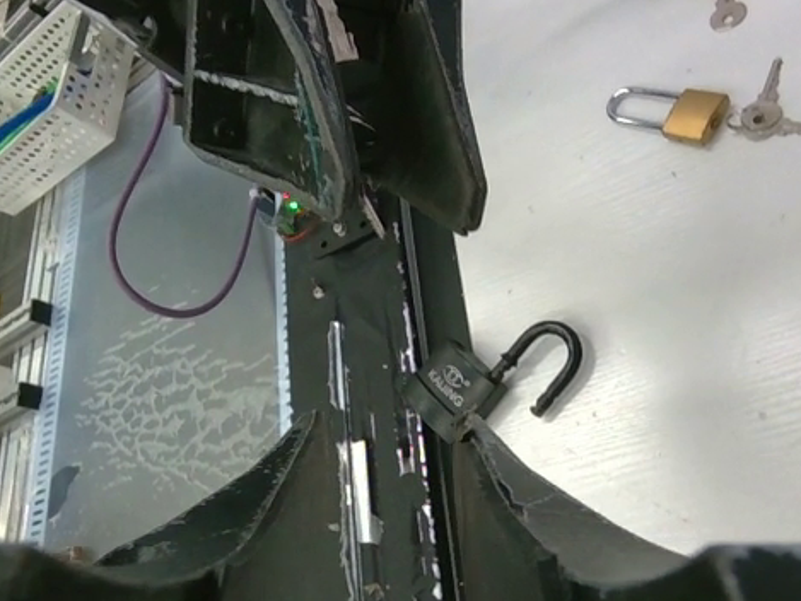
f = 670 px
What forward distance along the gripper's pointing direction separates the fingertips from the silver key @ column 728, row 14? Roughly is fine.
Something like 32 centimeters.
Can you see if the silver key @ column 728, row 14 is left of the fingertips? Return a boolean.
False
How far do the arm's fingertips sit from the lock @ column 697, row 113? Roughly is fine.
32 centimeters.
